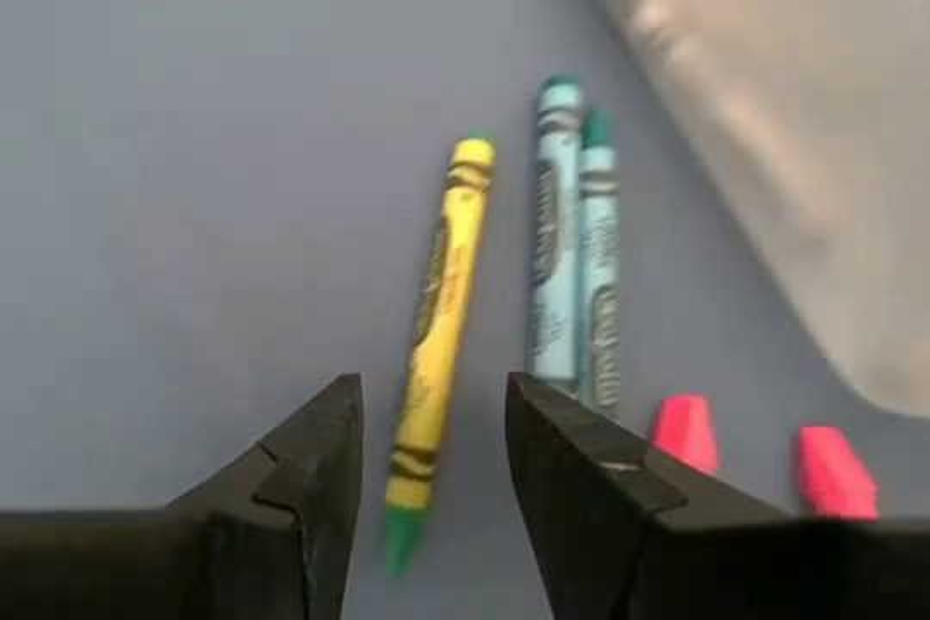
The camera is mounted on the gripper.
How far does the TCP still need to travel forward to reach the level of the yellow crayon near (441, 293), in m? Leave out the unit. 0.013
